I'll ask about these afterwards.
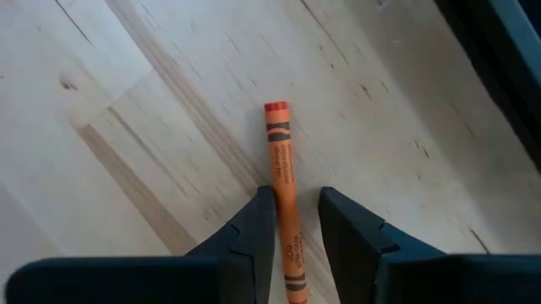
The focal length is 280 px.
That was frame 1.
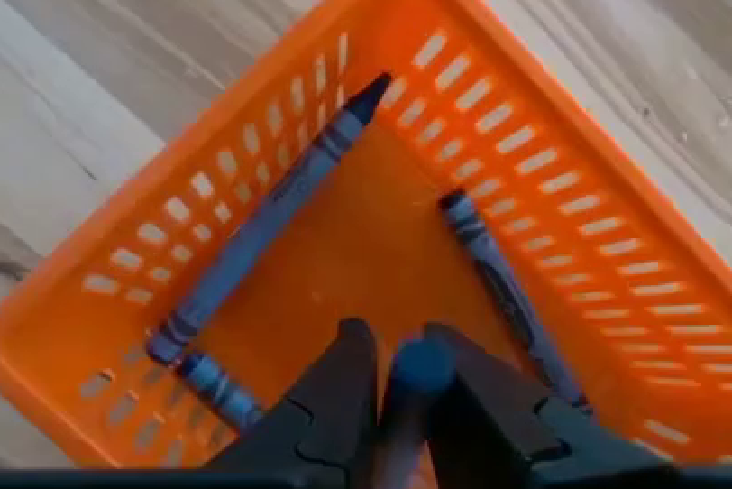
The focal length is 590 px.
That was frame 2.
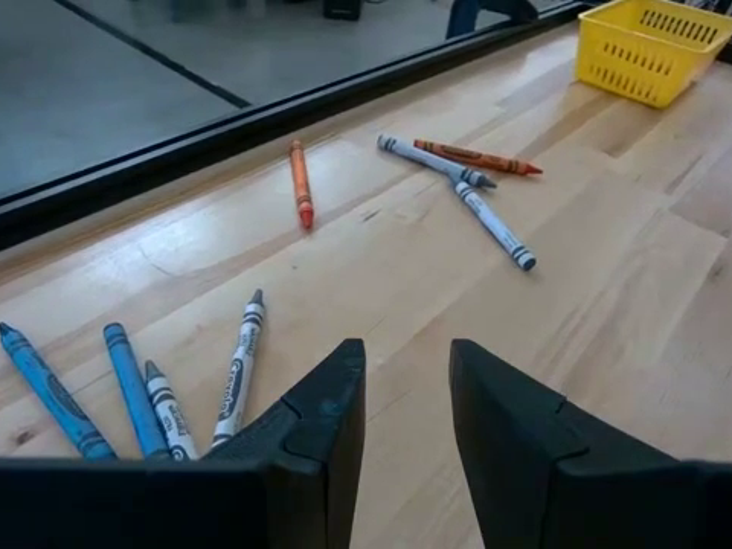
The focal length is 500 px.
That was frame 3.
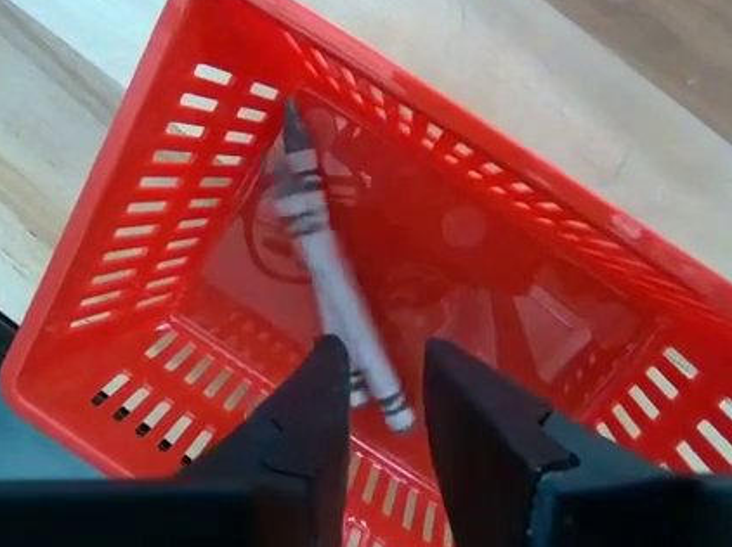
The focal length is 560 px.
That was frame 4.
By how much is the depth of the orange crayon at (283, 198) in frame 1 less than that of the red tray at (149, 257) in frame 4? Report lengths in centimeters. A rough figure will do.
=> 5 centimetres
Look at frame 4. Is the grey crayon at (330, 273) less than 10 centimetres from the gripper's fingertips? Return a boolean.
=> true
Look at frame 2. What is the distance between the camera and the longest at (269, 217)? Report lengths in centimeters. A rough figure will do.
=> 15 centimetres
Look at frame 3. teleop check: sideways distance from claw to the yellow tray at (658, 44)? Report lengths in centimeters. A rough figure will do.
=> right 24 centimetres
